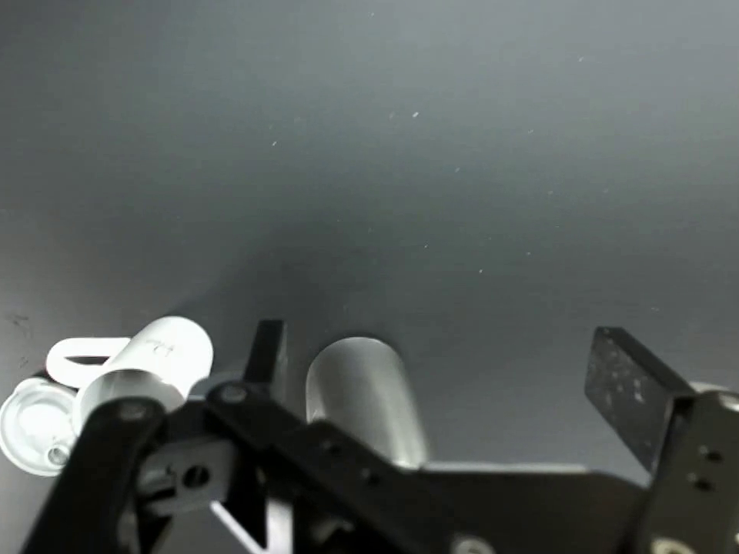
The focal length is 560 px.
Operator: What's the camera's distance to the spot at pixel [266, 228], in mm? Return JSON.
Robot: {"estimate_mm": 488}
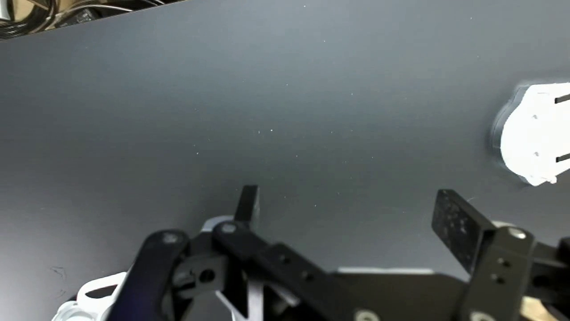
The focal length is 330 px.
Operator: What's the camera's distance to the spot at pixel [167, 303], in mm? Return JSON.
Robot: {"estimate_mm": 84}
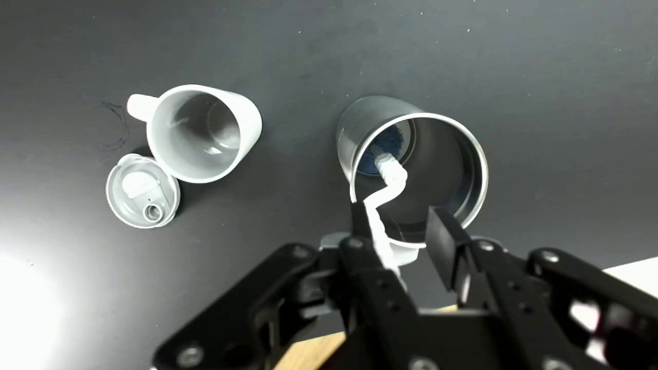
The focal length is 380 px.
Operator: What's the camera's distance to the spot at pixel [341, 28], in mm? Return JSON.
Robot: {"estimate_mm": 421}
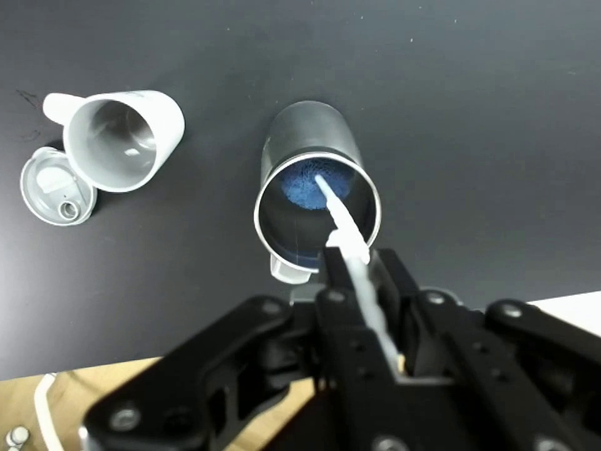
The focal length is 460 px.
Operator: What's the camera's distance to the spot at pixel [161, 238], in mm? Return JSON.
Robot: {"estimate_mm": 562}
